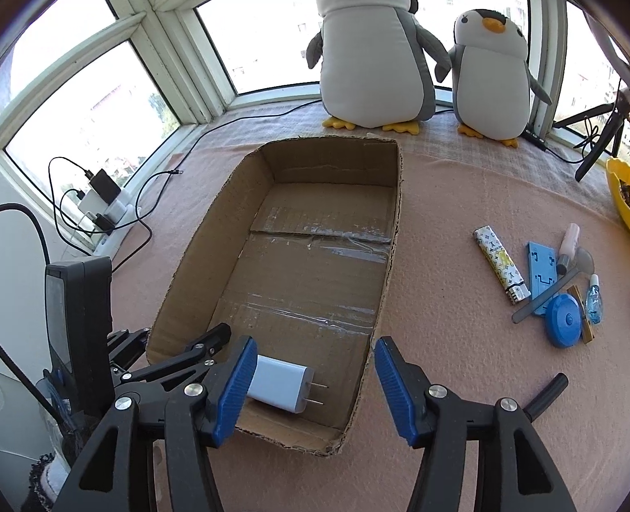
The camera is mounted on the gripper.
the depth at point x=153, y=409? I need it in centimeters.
Approx. 6.2 centimetres.
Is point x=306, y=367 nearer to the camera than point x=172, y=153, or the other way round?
Point x=306, y=367.
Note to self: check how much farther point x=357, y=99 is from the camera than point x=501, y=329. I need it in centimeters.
Approx. 14.6 centimetres.
